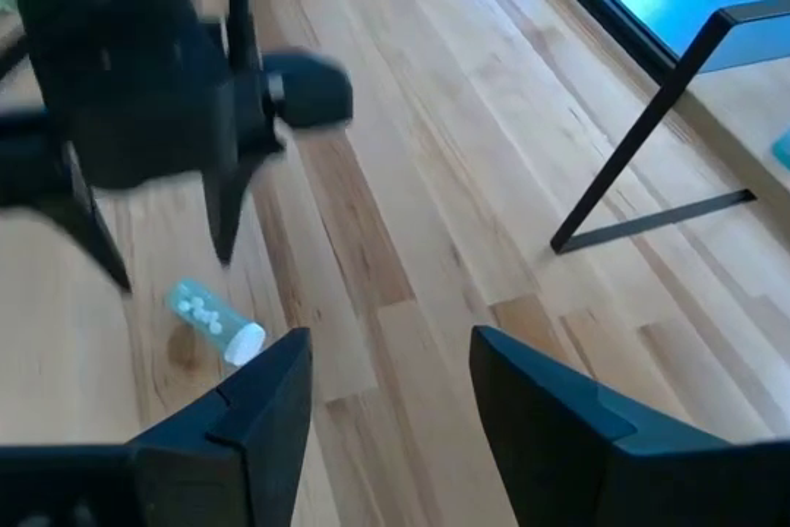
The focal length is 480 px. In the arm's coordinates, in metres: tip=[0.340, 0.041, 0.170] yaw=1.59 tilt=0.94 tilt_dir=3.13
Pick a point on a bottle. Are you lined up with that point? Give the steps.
Bottle: at (236, 334)
Going straight down, the gripper lands at: (362, 478)
Offset right in the image ≈ -0.077 m
Offset up in the image ≈ 0.077 m
Image right, in the arm's axes = (cos(yaw), sin(yaw)) = (cos(1.59), sin(1.59)) = (-0.019, 1.000)
Image up, in the arm's axes = (-sin(yaw), cos(yaw)) = (-1.000, -0.019)
Move = offset right × image right + offset up × image up = -0.077 × (-0.019, 1.000) + 0.077 × (-1.000, -0.019) = (-0.076, -0.078) m
Target = tip + move = (0.340, 0.041) + (-0.076, -0.078) = (0.264, -0.037) m
Distance to move = √((-0.076)² + (-0.078)²) = 0.109 m
Lined up (within 0.02 m)? 0.109 ≥ 0.02, so no
